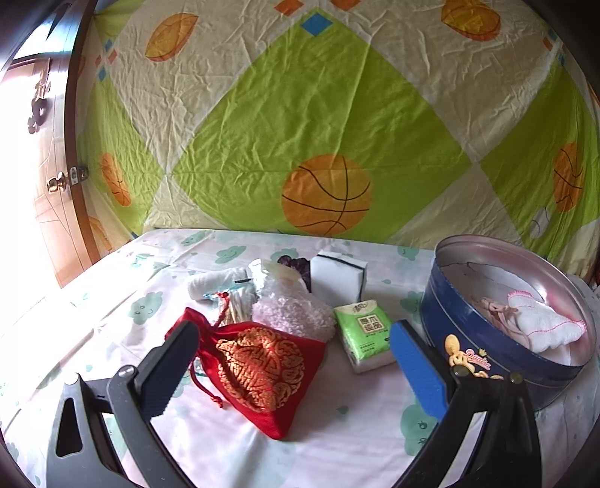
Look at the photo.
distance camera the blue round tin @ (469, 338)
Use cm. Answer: 13.8 cm.
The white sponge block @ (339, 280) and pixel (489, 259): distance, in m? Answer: 0.284 m.
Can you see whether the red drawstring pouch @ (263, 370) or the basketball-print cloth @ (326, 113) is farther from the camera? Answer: The basketball-print cloth.
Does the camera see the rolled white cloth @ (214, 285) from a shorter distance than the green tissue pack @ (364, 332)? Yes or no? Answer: No.
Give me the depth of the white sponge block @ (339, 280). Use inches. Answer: 9.2 in.
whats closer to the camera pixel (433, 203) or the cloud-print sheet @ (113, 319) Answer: The cloud-print sheet @ (113, 319).
